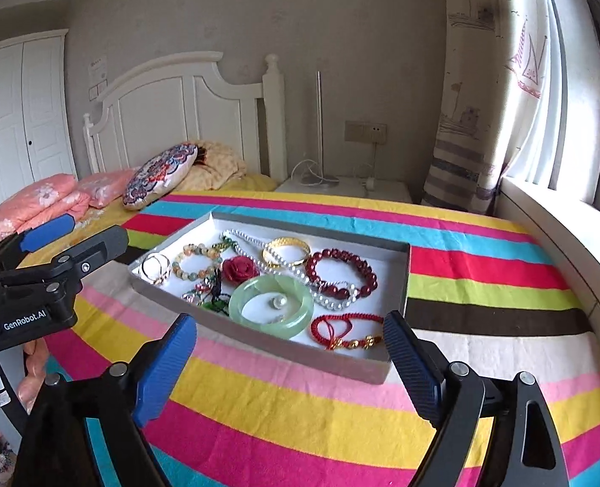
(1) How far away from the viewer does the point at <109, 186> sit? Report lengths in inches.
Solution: 42.5 in.
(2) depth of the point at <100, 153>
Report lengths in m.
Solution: 1.381 m.
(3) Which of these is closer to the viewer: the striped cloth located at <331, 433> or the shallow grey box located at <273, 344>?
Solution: The striped cloth.
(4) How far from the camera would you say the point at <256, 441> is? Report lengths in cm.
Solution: 13.6 cm.
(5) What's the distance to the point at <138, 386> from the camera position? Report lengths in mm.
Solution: 59 mm.
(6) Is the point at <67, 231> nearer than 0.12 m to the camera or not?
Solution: No.
